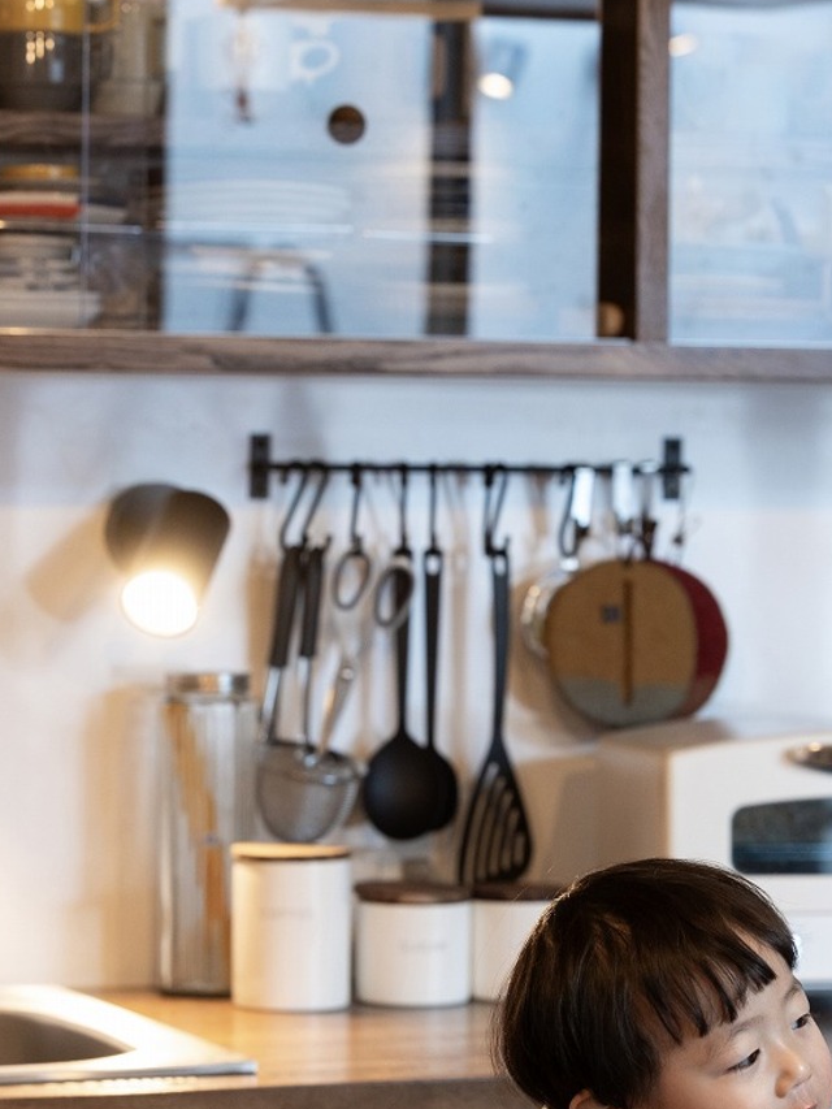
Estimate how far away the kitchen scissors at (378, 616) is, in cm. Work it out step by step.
Opposite edges: (355, 468), (331, 749)
True size across the line of sight: about 31.1 cm
Size in pixels = sqrt((355 - 331)^2 + (749 - 468)^2) = 282 px
Focal length: about 2600 px
Depth = focal length * true size / size in pixels = 2600 * 31.1 / 282 = 286.7 cm
